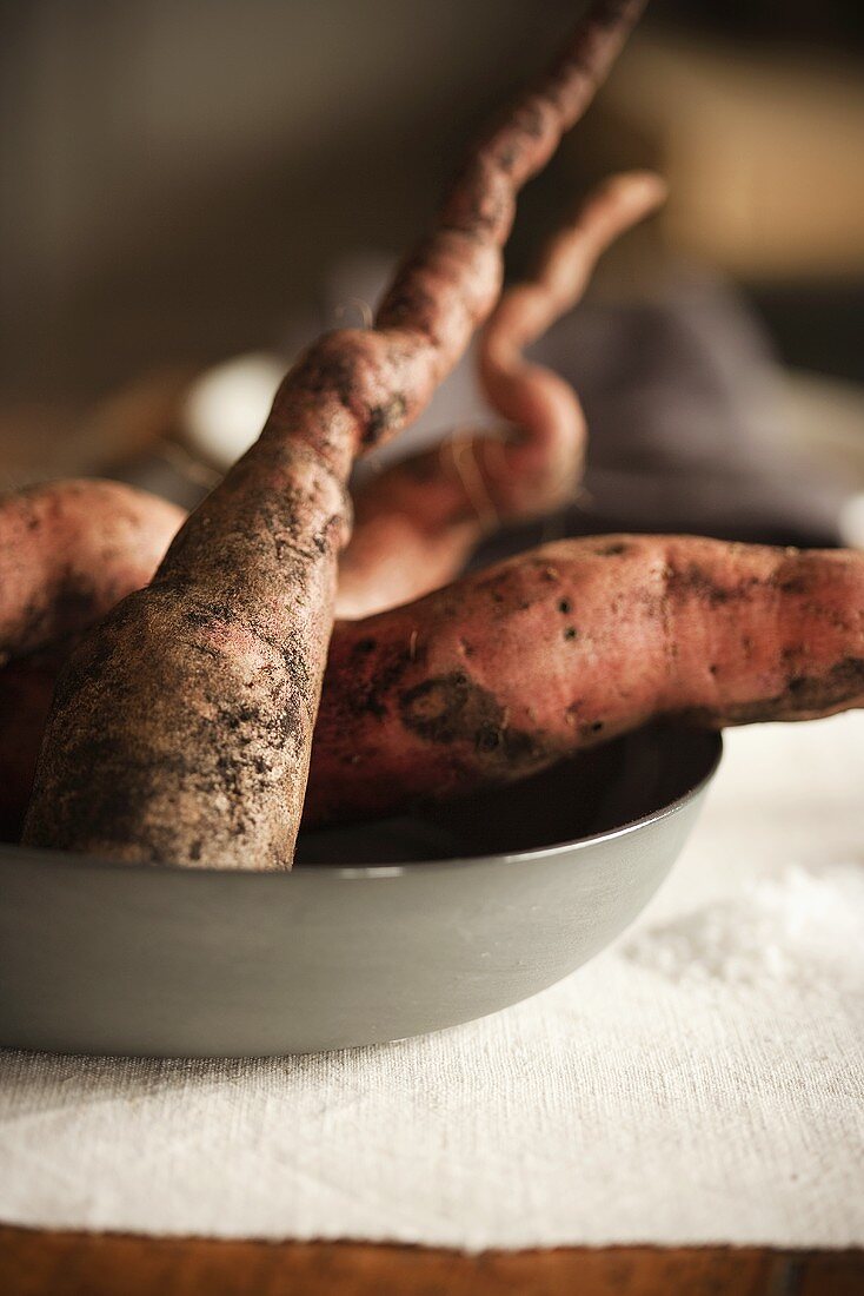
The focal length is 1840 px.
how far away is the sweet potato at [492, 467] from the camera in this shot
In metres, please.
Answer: Looks like 0.531 metres.
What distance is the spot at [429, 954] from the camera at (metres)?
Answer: Approximately 0.374 metres.
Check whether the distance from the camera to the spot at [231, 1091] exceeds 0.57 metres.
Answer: no
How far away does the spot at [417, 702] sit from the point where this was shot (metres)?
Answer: I'd say 0.430 metres.
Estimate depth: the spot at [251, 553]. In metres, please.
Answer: It's about 0.411 metres away.
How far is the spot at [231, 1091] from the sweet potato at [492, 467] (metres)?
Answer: About 0.214 metres.
